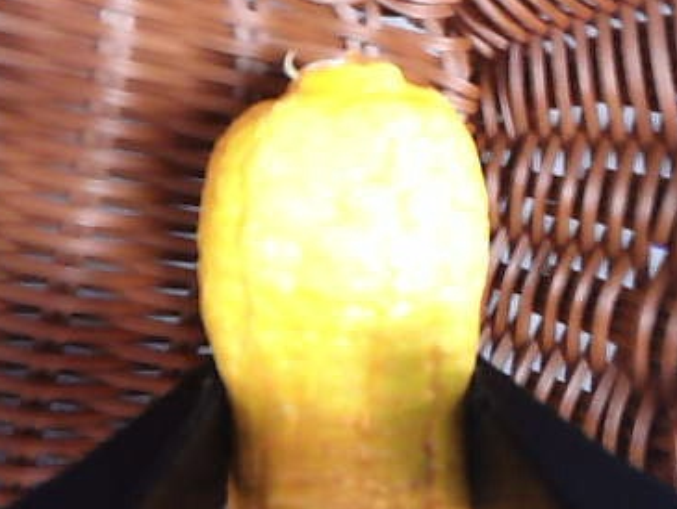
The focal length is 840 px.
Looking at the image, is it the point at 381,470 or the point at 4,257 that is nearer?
the point at 381,470

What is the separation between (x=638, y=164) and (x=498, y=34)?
0.140 ft

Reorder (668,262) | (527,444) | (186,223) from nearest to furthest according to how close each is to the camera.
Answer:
(527,444)
(668,262)
(186,223)

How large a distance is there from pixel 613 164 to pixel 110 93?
9.7cm

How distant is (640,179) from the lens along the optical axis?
6.07 inches

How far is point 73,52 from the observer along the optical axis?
6.13 inches

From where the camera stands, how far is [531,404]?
0.113 metres

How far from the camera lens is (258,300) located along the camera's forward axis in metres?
0.110

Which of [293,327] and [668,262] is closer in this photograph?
[293,327]

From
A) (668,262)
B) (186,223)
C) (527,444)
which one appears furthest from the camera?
(186,223)

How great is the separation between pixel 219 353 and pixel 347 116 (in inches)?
1.46

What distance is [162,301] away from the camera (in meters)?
0.176

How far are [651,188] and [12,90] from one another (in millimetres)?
118

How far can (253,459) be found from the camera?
118mm

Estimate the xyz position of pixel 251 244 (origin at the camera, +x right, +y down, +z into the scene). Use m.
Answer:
(-0.011, -0.001, 0.108)

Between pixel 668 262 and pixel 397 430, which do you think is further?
pixel 668 262

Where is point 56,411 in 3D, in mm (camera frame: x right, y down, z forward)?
(-57, 32, 174)

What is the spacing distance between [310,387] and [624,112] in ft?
0.275

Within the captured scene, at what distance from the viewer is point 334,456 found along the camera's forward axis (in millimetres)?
116

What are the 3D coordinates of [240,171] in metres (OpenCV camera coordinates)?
(-0.013, -0.011, 0.109)

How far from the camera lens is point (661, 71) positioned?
5.86 inches

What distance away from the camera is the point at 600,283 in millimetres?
160

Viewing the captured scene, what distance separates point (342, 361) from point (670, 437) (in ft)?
0.224
